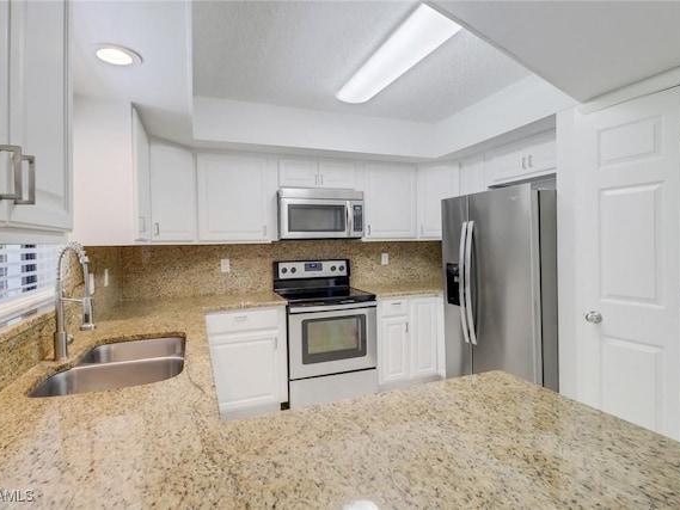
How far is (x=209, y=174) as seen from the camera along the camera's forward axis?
2702 mm

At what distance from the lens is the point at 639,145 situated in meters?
1.67

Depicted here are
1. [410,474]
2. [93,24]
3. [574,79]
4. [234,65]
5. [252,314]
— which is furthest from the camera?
[252,314]

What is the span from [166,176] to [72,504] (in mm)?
2249

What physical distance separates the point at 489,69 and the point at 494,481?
7.47 feet

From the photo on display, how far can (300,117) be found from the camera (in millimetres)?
2712

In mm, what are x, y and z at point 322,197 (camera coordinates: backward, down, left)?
(-2872, -479, 153)

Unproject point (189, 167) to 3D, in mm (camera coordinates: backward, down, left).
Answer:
(-2621, -670, 1156)

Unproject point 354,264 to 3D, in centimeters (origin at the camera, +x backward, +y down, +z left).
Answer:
(-347, 9, -14)

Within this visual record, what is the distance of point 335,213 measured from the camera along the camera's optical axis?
2933 millimetres

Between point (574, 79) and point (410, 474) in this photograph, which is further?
point (574, 79)

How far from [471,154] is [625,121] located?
4.56 ft

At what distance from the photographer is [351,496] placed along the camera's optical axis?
0.52 meters

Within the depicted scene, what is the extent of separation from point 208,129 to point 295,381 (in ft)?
6.48

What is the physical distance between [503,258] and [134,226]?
2158 mm

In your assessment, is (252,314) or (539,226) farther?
(252,314)

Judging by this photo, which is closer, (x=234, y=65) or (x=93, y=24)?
(x=93, y=24)

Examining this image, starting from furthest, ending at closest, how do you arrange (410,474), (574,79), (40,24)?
1. (574,79)
2. (40,24)
3. (410,474)

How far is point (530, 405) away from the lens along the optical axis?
0.85 metres

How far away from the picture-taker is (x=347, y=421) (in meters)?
0.76

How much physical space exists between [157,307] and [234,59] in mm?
1730

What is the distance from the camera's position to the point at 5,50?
59 centimetres

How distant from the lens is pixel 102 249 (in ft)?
7.25
